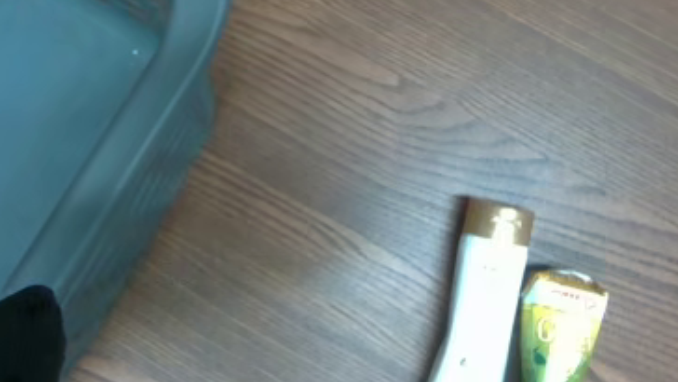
Q1. What's the sideways correction so the jaws line up with the blue-grey basket at pixel x=21, y=97? Tell me briefly.
A1. About 25.6 cm left, I think.

Q2. How far does the hand have to reach forward to get level with the pale green packet at pixel x=563, y=300? Tell me briefly.
A2. Roughly 24.7 cm.

Q3. In this wrist-cam shot, is the pale green packet at pixel x=563, y=300 on the left or the right side of the fingers? Tell me briefly.
A3. Confirmed: right.

